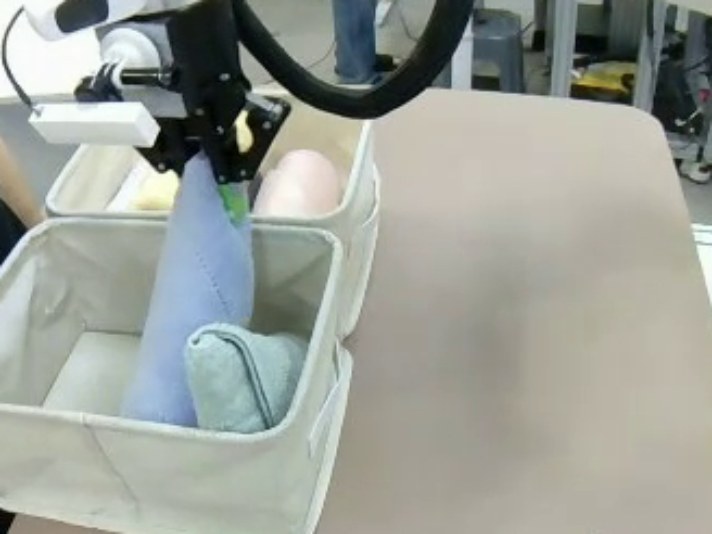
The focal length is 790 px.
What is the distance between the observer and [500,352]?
2.328 ft

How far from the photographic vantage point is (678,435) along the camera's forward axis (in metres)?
0.63

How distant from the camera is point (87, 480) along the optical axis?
1.726 feet

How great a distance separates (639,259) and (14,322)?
0.62m

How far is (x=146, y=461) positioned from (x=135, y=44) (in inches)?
10.51

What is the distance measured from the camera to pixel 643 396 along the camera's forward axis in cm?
66.6

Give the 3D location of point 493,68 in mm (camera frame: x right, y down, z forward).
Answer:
(464, -667, 2551)

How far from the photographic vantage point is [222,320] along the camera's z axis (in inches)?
21.71

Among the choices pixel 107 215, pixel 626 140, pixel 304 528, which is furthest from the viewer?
pixel 626 140

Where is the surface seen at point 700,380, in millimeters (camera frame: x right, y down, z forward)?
(322, 98, 678)

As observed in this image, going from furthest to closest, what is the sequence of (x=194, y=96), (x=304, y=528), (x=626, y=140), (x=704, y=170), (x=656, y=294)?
1. (x=704, y=170)
2. (x=626, y=140)
3. (x=656, y=294)
4. (x=304, y=528)
5. (x=194, y=96)

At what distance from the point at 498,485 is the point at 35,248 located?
1.453ft

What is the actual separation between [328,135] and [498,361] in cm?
42.4

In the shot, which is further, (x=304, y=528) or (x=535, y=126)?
(x=535, y=126)

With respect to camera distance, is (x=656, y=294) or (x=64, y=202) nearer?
(x=64, y=202)

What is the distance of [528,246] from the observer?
2.709 feet

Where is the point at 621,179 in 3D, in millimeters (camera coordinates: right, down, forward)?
(326, -112, 927)

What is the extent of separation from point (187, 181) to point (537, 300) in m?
0.38

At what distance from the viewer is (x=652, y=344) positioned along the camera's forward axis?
71.5 cm

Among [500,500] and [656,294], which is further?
[656,294]

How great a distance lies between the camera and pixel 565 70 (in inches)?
95.13

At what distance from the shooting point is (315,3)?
12.405ft

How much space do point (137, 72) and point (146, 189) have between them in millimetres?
298
